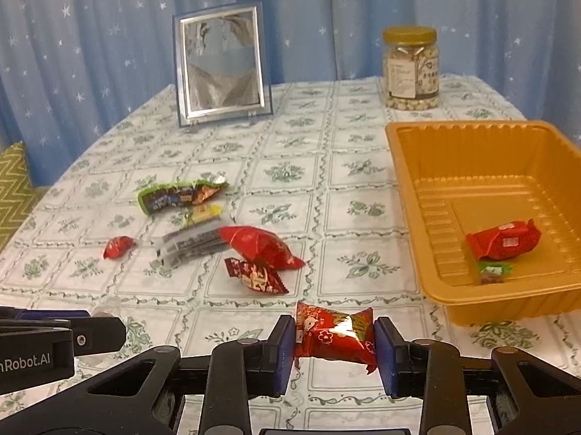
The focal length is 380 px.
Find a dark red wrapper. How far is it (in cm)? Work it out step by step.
Location: (260, 246)
Edge pixels: (219, 236), (295, 256)
Apparent size = √((295 - 219)² + (256 - 236)²) = 79 px
Real size ≈ 7.0 cm
Distance = focal length · real size / apparent size = 380 · 7.0 / 79 = 33.7 cm
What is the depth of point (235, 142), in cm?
56.7
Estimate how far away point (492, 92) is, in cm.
69.2
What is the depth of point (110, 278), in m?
0.345
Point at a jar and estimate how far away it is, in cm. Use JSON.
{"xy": [412, 54], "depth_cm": 57.0}
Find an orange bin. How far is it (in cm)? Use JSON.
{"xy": [466, 178], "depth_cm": 43.4}
